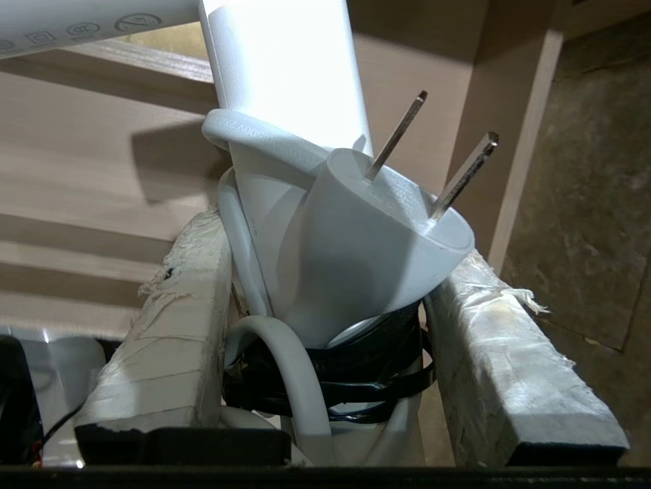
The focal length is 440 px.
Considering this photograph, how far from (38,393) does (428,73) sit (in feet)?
1.964

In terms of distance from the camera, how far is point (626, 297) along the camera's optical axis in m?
0.435

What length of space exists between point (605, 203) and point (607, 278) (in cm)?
7.6

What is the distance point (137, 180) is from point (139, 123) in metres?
0.060

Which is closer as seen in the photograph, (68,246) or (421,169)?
(68,246)

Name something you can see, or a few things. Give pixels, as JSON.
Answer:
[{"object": "hair dryer", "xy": [285, 68]}, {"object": "plug", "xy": [380, 224]}]

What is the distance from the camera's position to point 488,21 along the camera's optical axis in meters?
0.508

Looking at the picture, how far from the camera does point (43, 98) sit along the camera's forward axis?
0.422 metres

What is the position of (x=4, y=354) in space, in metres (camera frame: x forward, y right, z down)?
(0.465, -0.365, 0.126)

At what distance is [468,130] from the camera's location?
520 millimetres

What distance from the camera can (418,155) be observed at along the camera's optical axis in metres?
0.542

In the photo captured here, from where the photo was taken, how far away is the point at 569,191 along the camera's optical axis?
0.512m

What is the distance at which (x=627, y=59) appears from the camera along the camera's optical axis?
18.43 inches

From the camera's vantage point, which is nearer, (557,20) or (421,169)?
(557,20)

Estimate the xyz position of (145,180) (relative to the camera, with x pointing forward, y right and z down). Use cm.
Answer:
(45.9, -19.5, -6.9)

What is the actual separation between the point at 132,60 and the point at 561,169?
0.470 meters

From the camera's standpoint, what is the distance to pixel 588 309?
18.67 inches
